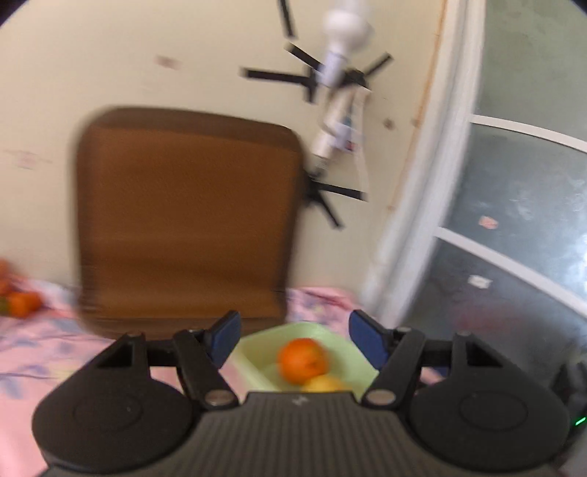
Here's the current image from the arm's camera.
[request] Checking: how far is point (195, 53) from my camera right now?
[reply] Around 0.308 m
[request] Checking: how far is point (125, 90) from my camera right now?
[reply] Around 0.280 m
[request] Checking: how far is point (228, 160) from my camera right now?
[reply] Around 0.391 m
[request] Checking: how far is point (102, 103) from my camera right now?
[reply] Around 0.269 m
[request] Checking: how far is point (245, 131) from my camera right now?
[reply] Around 0.387 m
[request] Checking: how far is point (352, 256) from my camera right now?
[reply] Around 0.637 m
